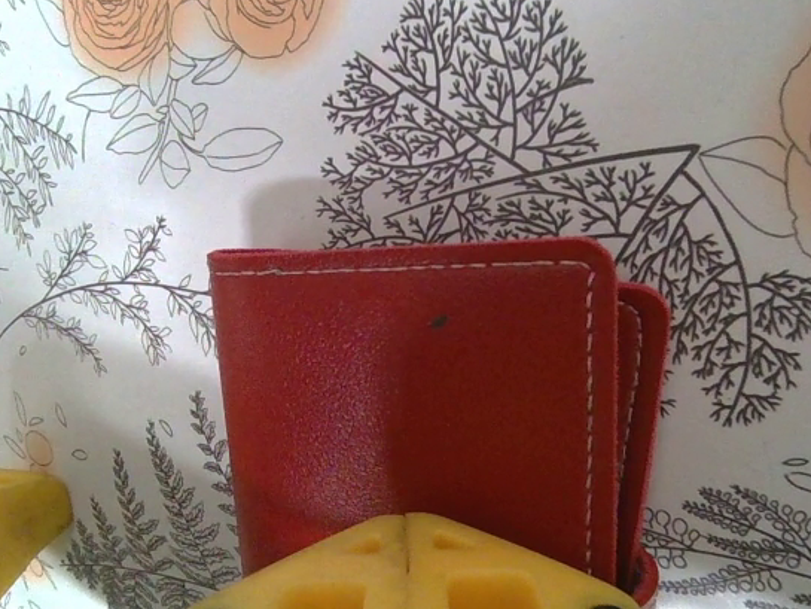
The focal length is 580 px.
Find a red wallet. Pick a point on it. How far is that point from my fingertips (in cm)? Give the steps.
Where the fingertips would meet: pixel (407, 541), depth ≈ 9.3 cm
Red wallet: pixel (457, 383), depth ≈ 8.9 cm
Ahead = object depth − fingertip depth = 8.9 − 9.3 = -0.4 cm
Right of the fingertips ≈ 0.8 cm
Down from the fingertips ≈ -2.6 cm
Total distance = √(ahead² + right² + down²) = √((-0.4)² + 0.8² + (-2.6)²) = 2.7 cm
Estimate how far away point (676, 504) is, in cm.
9.0
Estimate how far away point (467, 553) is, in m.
0.076
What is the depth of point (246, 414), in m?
0.110
